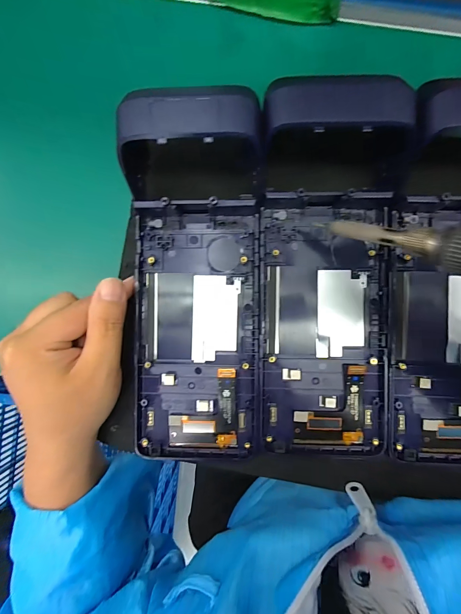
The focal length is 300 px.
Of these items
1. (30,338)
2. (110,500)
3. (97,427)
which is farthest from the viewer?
(110,500)

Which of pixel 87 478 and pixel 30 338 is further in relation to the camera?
pixel 87 478

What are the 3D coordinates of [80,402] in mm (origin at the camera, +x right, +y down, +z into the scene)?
(-83, 53, 165)

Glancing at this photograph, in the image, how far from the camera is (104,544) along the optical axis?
20.2 centimetres

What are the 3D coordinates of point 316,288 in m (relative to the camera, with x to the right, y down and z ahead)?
(0.056, -0.012, 0.194)

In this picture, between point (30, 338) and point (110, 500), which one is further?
point (110, 500)

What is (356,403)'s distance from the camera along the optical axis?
7.40 inches

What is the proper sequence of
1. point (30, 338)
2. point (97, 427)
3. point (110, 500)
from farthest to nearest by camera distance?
point (110, 500)
point (97, 427)
point (30, 338)

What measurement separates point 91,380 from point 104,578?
6.00 inches

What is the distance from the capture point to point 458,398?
187 mm

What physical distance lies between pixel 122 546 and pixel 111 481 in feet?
0.188

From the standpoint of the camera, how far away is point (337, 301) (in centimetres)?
19.3

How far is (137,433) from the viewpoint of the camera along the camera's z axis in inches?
7.52

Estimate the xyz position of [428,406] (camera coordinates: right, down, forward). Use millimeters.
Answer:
(125, 63, 189)

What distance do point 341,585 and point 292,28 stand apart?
1.198 ft

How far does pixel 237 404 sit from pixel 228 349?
0.116 ft

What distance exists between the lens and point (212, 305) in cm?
19.5

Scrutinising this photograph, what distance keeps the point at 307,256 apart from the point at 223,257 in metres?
0.055

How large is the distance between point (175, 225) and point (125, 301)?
0.203ft

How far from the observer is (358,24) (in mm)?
219

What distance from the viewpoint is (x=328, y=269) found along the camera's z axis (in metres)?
0.194

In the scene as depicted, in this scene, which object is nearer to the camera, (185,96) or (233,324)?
(185,96)

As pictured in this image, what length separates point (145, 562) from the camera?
24.7 cm
